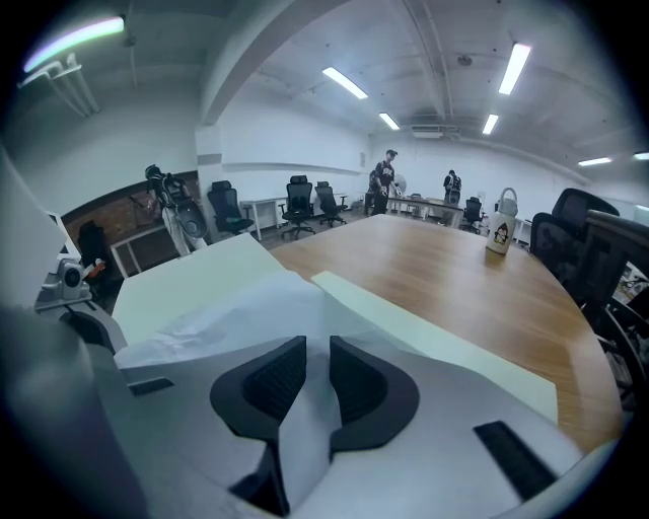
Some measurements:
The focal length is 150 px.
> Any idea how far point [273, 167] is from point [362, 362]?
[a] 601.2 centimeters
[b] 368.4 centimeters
b
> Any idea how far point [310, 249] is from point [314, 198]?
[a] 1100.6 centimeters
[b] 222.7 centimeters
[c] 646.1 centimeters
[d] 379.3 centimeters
d
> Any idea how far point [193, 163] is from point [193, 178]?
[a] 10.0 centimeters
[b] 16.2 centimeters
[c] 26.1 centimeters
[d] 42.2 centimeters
c
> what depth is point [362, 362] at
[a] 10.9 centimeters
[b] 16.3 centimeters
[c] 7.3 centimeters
c
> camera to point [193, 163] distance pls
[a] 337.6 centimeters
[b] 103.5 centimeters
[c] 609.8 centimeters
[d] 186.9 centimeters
d
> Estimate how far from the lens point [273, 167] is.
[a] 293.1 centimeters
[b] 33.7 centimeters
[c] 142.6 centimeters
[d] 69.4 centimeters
a
